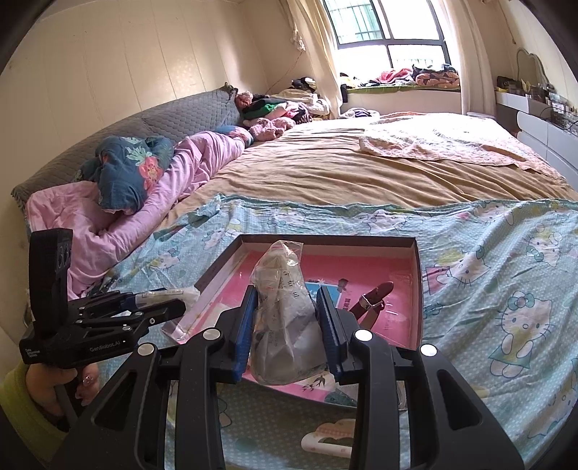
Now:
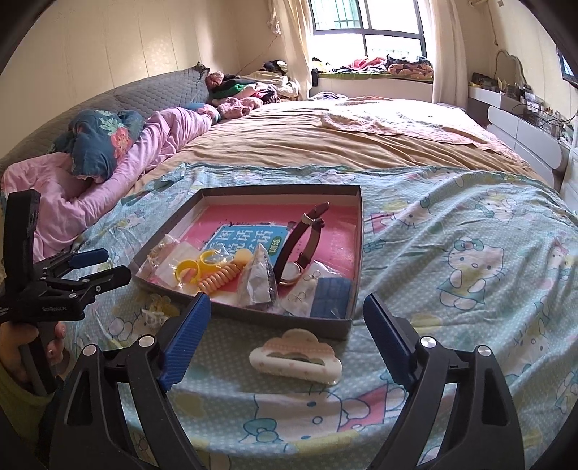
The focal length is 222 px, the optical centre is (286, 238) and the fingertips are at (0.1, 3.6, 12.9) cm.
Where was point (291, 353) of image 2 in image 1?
[344, 438]
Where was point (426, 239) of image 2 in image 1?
[482, 301]
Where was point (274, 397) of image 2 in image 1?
out of view
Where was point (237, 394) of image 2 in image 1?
[285, 468]
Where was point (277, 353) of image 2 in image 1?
[330, 438]
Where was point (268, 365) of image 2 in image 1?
[320, 450]
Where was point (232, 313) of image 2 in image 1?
[279, 391]
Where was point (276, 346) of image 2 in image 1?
[328, 432]
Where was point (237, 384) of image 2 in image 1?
[286, 459]
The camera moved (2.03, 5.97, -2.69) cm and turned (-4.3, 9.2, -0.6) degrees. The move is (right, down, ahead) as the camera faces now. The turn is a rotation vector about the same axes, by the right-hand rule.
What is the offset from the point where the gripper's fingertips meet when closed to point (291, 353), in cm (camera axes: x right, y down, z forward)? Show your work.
Same point in image 1: (344, 438)
Lens distortion: too large to triangulate
Depth: about 16.5 cm
Right of the camera: about 0.4 cm
Down from the camera: about 9.4 cm
Offset = (right, down, depth) - fingertips = (0.4, 9.4, 16.5) - (0.1, 3.6, 12.9) = (0.3, 5.8, 3.6) cm
If I closed now, would that point be between the fingertips? no
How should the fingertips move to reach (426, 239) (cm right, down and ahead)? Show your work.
Same point in image 1: (482, 301)
Lens distortion: too large to triangulate
Depth: about 24.1 cm
Right of the camera: about 17.6 cm
Down from the camera: about 0.1 cm
Offset = (right, down, depth) - fingertips = (17.6, 0.1, 24.1) - (0.1, 3.6, 12.9) = (17.5, -3.5, 11.2) cm
If I closed now, would that point be between the fingertips? no
